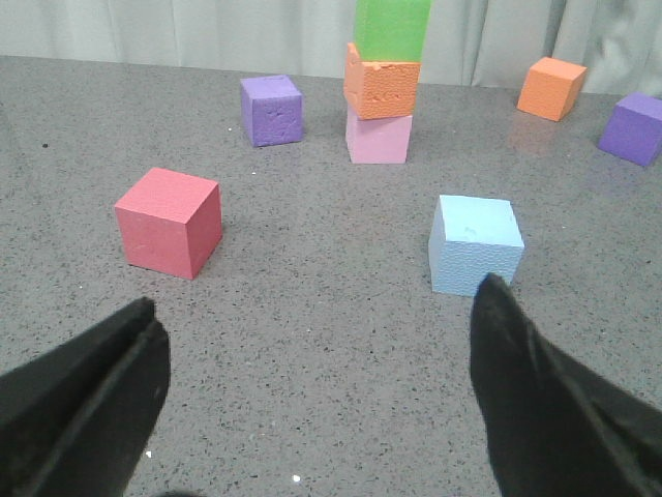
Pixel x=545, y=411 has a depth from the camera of 8 cm.
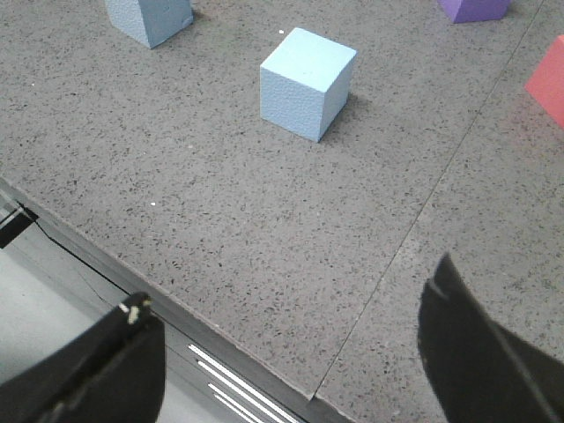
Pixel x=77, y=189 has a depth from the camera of 35 cm.
